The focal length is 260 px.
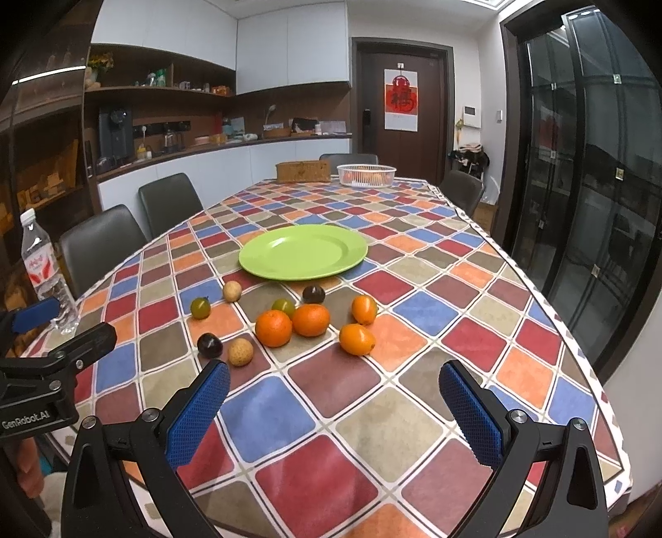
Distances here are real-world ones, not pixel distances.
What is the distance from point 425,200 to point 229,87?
7.256 feet

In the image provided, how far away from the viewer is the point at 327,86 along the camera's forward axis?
1746 millimetres

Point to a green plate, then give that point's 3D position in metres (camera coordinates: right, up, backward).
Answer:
(303, 251), at (-0.056, 0.060, -0.452)

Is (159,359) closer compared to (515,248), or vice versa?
(159,359)

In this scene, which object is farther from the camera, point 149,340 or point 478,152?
point 478,152

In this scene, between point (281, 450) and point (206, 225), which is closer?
point (281, 450)

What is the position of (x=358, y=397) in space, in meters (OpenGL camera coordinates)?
(0.021, -0.099, -0.209)

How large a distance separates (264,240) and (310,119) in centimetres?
212.3

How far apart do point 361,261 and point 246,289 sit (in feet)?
0.583

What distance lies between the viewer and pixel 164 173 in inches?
41.81

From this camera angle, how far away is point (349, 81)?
164.2cm

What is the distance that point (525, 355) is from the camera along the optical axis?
231 mm

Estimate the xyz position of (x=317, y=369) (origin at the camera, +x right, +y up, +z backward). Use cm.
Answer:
(-1.7, -8.2, -23.8)

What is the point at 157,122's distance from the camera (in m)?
1.228

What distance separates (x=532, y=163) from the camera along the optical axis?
4.257 ft

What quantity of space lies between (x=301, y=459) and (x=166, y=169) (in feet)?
4.888

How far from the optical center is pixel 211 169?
1.473 meters

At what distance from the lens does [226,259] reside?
448 mm
